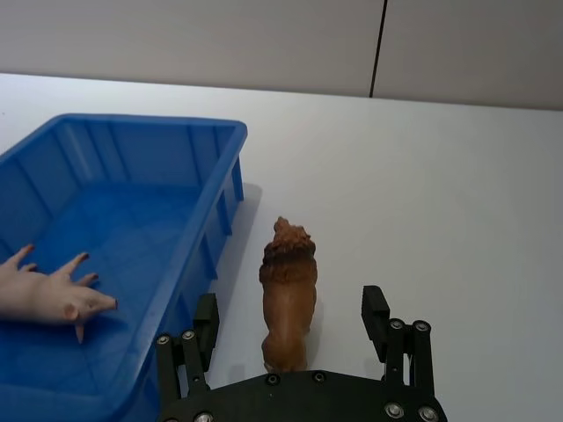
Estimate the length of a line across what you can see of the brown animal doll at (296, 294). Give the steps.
Physical size ≈ 3.0 cm
Edges: (263, 294), (316, 294)
Size in the image = 316 - 263 = 53 px
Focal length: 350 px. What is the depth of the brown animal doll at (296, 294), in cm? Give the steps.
Distance from the camera = focal length · physical size / size in the image = 350 · 3.0 / 53 = 19.8 cm
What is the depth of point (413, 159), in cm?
38.2
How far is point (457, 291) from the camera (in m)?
0.250
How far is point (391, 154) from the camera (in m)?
0.391
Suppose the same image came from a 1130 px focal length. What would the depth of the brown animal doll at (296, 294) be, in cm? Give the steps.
Distance from the camera = focal length · physical size / size in the image = 1130 · 3.0 / 53 = 64.0 cm
